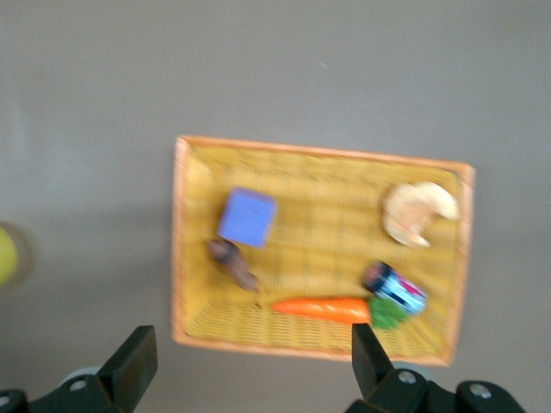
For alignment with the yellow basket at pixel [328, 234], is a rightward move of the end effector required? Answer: Yep
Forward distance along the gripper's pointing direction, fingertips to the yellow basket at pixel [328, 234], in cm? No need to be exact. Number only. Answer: 34
